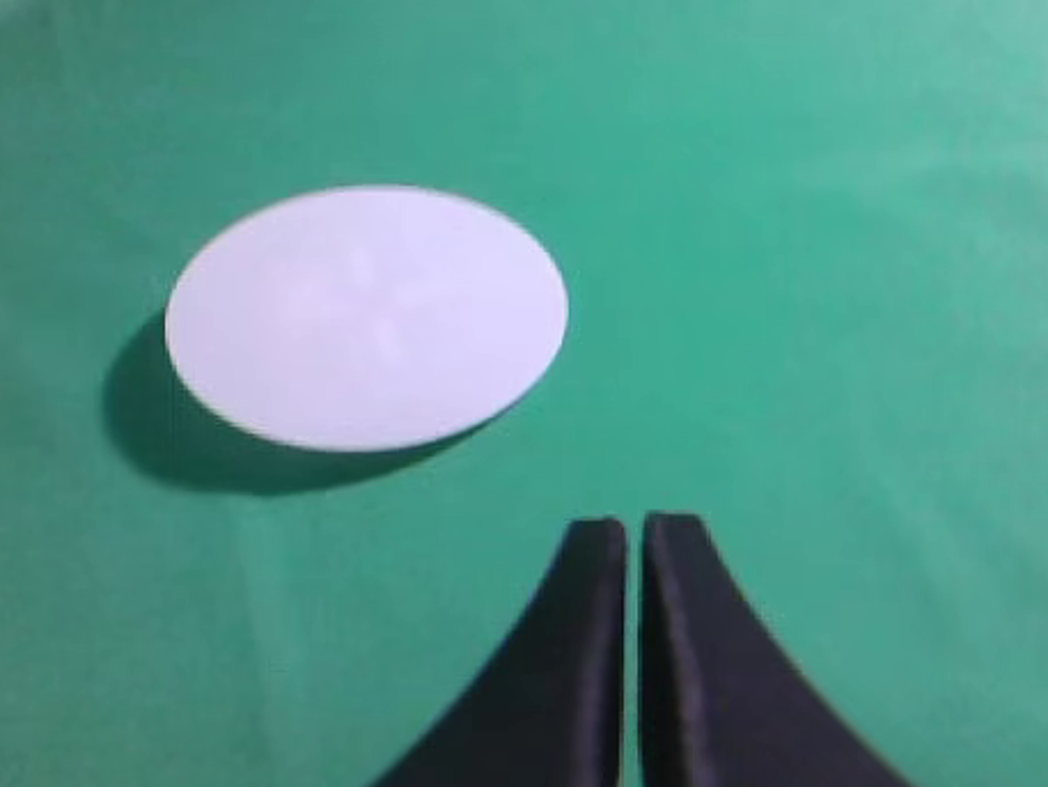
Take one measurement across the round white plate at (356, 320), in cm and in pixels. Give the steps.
True span ≈ 11.9 cm
Opposite edges: (166, 318), (565, 318)
Apparent span = 565 − 166 = 399 px
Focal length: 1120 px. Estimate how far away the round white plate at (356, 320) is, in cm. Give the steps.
Depth = focal length × true span ÷ apparent span = 1120 × 11.9 ÷ 399 = 33.4 cm
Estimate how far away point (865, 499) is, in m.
0.287
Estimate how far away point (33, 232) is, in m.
0.398
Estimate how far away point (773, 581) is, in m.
0.270
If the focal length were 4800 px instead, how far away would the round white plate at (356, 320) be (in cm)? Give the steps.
Depth = focal length × true span ÷ apparent span = 4800 × 11.9 ÷ 399 = 143.2 cm
